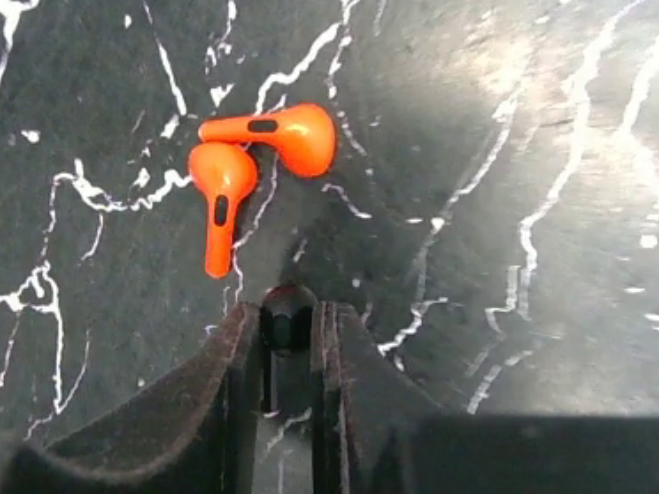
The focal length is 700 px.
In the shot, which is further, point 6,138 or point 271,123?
point 6,138

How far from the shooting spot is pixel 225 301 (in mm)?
178

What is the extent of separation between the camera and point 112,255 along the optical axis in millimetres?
181

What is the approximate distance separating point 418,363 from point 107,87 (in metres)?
0.104

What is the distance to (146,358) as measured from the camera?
184 mm

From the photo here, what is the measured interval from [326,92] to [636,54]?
0.229 feet

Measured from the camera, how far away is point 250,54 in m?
0.167

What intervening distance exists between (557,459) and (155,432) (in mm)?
55

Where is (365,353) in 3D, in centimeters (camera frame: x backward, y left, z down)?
(-11.1, -0.6, 1.7)

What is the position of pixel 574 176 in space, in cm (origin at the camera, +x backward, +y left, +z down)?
(-15.9, -5.6, -1.6)

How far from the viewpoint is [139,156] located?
0.175 m

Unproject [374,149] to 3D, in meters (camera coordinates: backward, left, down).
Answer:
(-0.165, -0.011, -0.023)

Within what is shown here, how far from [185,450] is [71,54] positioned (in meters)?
0.137

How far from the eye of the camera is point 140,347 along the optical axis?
18.4 centimetres

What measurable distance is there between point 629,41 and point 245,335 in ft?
0.348

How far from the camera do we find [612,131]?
0.511 ft

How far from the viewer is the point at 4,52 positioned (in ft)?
0.582

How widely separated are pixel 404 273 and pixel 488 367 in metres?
0.030

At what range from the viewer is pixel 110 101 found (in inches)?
6.87

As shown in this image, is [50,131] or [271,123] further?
[50,131]
